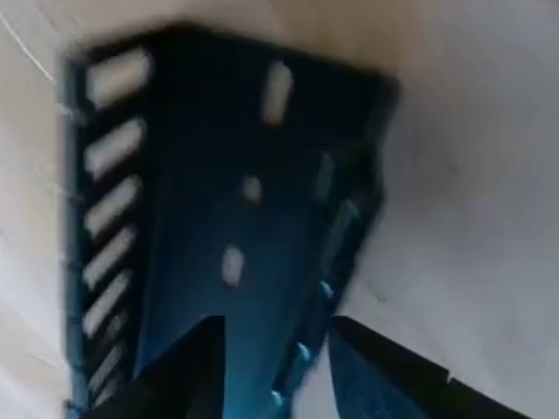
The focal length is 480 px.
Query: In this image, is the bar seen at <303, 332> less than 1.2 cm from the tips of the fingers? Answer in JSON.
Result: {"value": false}
